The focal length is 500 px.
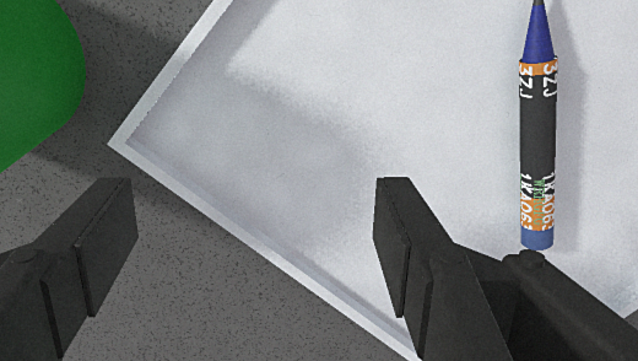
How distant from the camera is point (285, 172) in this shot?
0.730 feet

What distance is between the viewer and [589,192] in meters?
0.232

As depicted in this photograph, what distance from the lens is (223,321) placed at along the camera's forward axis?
0.260 m

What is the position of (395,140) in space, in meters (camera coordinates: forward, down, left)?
(0.218, -0.017, -0.033)

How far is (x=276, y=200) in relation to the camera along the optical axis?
0.749 ft

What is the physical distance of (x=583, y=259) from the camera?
0.811ft

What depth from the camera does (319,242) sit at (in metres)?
0.238

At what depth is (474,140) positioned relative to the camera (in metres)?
0.220

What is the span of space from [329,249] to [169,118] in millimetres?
95

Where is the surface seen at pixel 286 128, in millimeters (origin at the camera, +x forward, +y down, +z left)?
(214, -22, 14)

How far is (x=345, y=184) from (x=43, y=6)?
13.9 centimetres

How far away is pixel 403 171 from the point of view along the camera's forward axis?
224mm
